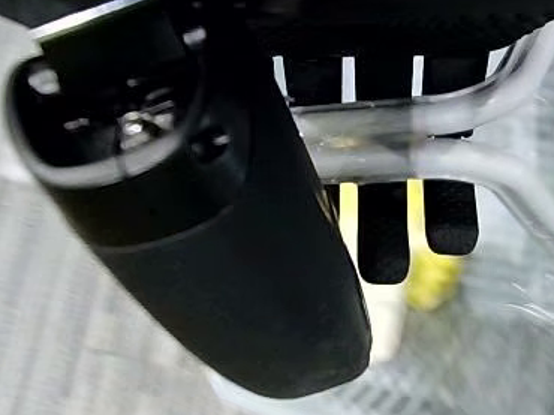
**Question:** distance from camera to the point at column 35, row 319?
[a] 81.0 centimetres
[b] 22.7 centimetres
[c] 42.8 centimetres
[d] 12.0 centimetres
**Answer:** [a] 81.0 centimetres

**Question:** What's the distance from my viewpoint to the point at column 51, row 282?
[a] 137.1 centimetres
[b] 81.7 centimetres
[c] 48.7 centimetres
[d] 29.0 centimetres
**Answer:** [b] 81.7 centimetres

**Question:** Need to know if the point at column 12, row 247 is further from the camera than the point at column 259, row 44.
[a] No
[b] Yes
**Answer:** [b] Yes

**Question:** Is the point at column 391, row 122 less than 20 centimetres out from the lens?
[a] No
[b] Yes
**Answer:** [b] Yes

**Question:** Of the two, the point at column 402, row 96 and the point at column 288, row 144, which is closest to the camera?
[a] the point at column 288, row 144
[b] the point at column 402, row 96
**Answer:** [a] the point at column 288, row 144

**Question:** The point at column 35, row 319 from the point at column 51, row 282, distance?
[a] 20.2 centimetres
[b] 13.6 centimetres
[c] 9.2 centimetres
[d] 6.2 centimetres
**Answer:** [d] 6.2 centimetres

